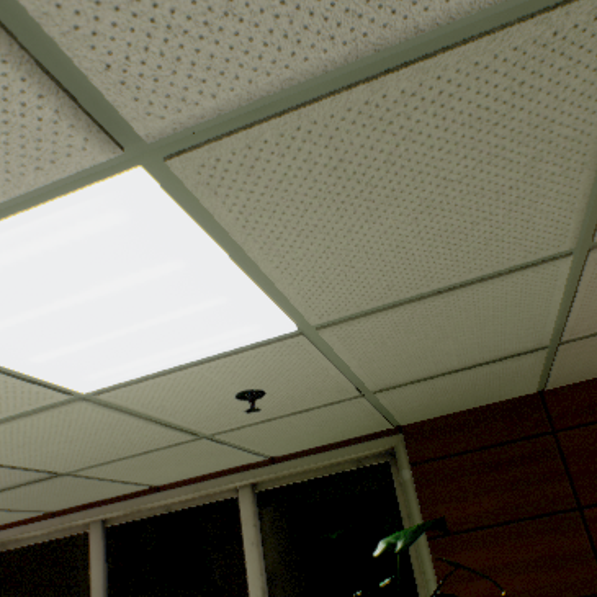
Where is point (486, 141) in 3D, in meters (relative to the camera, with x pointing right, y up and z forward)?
(0.44, 0.35, 1.23)

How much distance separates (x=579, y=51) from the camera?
41.1 inches

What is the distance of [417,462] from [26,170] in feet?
10.2

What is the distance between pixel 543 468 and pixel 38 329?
3038 mm

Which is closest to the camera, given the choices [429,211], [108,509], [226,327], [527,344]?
[429,211]

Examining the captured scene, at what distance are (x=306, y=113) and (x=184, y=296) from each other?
75cm

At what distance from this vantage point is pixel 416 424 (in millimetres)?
3632

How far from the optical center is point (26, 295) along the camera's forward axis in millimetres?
1506

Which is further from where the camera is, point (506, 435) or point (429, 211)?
point (506, 435)

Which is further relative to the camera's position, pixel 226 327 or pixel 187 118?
pixel 226 327

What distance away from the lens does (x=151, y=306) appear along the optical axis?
1657mm

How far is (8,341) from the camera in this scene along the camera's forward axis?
171 centimetres

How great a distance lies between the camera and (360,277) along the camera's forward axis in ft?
5.53

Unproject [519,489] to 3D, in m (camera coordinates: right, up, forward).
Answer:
(1.46, -1.27, 3.22)

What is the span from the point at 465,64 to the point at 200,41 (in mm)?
491

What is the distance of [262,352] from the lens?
2096 millimetres

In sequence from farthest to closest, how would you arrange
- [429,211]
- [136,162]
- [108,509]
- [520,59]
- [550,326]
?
[108,509] > [550,326] > [429,211] > [136,162] > [520,59]

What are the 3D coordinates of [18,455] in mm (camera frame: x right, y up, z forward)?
(-1468, -847, 2803)

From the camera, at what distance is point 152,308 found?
5.47 ft

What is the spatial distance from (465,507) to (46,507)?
325 cm

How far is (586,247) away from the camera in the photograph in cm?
176

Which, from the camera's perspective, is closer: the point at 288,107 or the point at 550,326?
the point at 288,107

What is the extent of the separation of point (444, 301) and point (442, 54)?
107 centimetres
